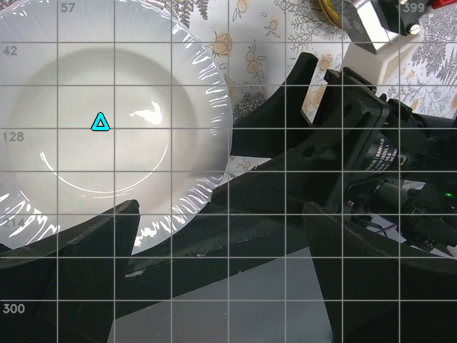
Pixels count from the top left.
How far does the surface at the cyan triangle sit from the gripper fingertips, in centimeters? 12.3
